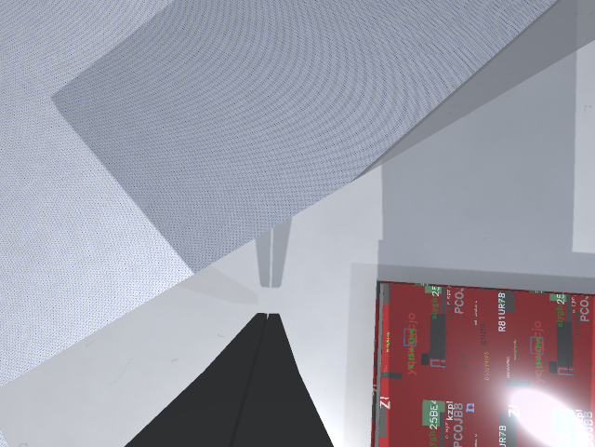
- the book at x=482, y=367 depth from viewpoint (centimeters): 14
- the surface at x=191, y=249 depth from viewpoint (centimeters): 108
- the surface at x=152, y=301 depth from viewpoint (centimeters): 16
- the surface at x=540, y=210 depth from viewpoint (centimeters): 17
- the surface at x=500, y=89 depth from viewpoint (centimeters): 17
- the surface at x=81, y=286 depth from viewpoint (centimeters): 106
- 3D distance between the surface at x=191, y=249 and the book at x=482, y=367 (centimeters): 107
